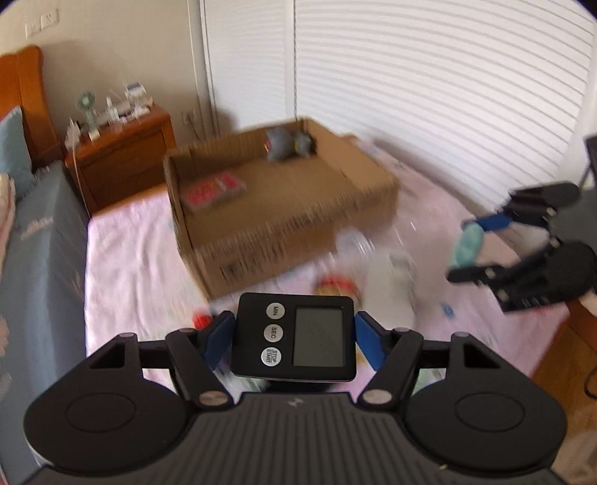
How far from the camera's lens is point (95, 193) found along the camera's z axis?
90.6cm

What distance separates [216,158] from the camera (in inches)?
16.74

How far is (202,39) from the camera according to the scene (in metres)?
1.074

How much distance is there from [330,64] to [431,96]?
0.974ft

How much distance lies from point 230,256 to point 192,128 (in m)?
1.463

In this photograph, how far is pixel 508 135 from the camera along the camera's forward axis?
0.361m

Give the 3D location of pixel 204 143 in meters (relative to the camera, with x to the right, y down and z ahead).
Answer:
(-0.144, -0.169, 0.398)

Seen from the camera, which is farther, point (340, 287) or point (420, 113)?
point (420, 113)

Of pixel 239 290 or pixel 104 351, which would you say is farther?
pixel 239 290

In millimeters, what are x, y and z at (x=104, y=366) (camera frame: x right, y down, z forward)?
(-61, 37, 67)

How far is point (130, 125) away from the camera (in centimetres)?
88.7

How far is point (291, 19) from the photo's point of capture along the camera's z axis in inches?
23.55

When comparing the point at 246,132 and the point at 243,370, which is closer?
the point at 243,370

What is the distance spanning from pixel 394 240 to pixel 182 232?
0.253 m

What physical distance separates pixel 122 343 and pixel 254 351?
6.8 centimetres

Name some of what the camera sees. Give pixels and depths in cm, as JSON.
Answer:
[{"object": "open cardboard box", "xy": [299, 231], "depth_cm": 27.0}, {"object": "wooden nightstand", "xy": [123, 160], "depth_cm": 91.9}, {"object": "black digital timer", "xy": [299, 338], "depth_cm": 13.5}]

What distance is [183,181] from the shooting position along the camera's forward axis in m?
0.417

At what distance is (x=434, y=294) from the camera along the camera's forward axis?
282 millimetres
